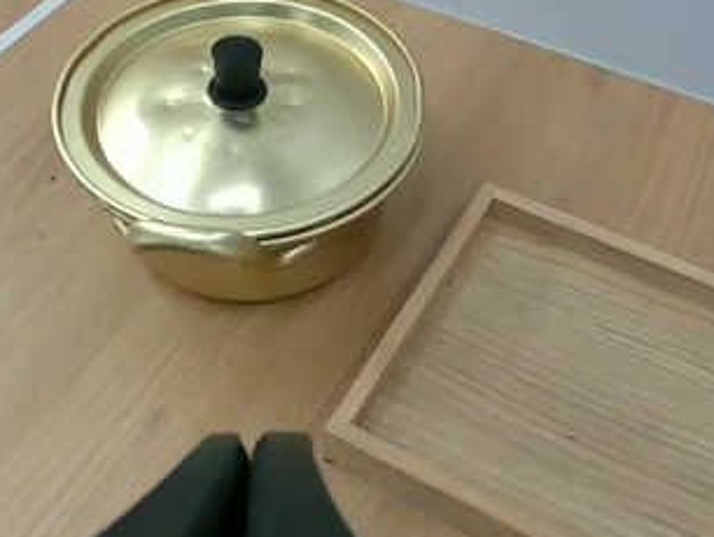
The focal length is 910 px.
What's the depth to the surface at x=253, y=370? Roughly 41.3 centimeters from the viewpoint.
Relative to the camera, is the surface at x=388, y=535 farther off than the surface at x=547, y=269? Nope.
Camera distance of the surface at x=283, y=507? Maybe 9.6 centimeters.
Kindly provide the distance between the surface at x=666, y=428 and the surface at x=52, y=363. ~27.3 centimeters
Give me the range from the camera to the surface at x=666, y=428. Estimated at 38.8 centimeters.
